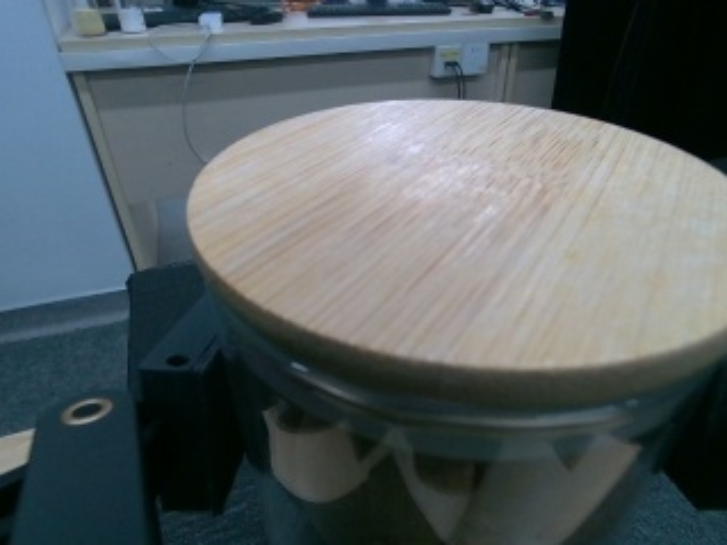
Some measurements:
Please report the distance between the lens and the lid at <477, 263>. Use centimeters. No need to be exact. 6 centimeters.
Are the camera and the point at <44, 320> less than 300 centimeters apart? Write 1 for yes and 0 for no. 1
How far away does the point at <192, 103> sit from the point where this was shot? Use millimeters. 1257 millimeters.
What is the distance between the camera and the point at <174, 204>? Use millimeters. 1386 millimeters.
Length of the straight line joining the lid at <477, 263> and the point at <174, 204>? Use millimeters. 1446 millimeters.
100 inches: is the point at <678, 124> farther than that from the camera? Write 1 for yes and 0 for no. 0
